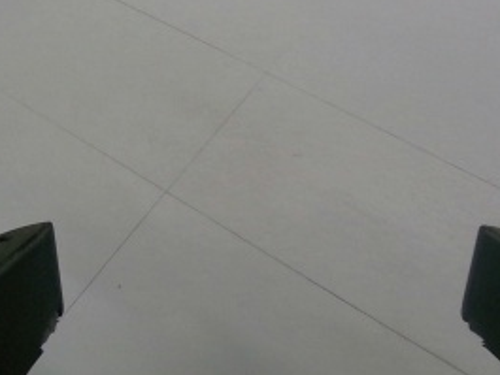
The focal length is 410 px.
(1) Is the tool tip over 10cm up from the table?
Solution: Nope.
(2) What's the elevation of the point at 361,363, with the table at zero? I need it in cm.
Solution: 0.0
